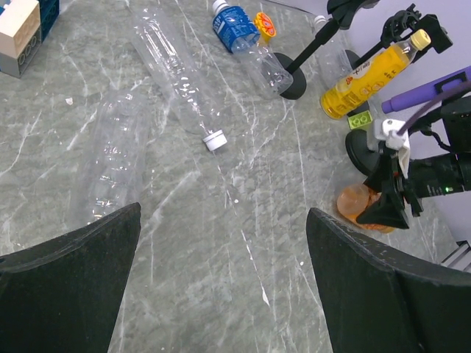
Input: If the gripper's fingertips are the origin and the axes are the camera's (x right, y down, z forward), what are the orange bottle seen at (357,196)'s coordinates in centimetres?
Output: (21.8, 1.4, 34.8)
